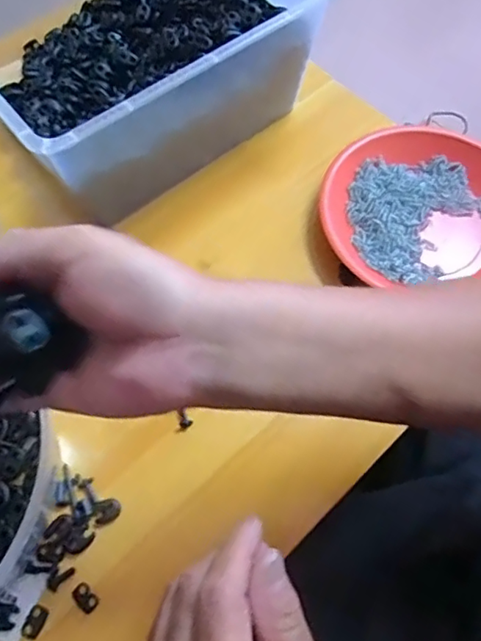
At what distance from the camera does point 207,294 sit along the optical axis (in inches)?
9.47

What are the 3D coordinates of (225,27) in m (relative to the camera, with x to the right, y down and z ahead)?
(-0.014, -0.284, 0.515)

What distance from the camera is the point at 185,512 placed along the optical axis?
1.361ft

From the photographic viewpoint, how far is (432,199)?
507mm

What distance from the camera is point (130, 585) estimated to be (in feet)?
1.30

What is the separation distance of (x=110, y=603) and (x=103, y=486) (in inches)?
2.93

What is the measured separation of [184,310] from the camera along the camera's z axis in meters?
0.23

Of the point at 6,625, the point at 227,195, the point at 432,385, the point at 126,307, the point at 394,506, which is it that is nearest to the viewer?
the point at 126,307

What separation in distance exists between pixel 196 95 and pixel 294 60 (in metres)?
0.11

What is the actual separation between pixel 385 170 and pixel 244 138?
14.4 cm

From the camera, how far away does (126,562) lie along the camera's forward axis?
40.0 centimetres

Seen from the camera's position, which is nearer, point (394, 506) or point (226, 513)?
point (226, 513)

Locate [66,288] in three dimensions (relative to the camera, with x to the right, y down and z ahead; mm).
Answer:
(-72, -14, 233)

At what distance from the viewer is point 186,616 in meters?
0.27

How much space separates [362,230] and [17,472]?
0.34m

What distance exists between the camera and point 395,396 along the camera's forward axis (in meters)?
0.27

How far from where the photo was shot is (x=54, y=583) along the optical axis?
0.39m

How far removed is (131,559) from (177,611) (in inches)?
5.23

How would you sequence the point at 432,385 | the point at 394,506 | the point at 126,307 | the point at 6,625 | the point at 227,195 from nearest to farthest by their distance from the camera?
the point at 126,307
the point at 432,385
the point at 6,625
the point at 394,506
the point at 227,195

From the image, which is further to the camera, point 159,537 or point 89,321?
point 159,537

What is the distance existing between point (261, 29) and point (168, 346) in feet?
0.96

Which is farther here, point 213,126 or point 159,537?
point 213,126

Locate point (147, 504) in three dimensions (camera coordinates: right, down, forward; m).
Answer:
(-0.066, 0.131, 0.414)
